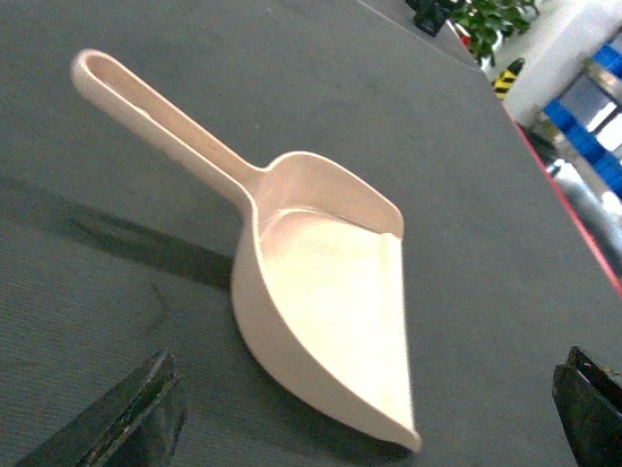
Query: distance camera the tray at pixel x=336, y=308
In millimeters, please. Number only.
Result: 365
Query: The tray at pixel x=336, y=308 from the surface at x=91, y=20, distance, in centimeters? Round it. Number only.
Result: 41
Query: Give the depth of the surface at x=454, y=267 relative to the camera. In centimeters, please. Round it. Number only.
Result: 51
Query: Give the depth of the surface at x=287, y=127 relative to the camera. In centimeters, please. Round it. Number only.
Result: 55
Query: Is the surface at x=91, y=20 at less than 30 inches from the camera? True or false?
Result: True
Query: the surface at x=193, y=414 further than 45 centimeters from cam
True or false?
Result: False
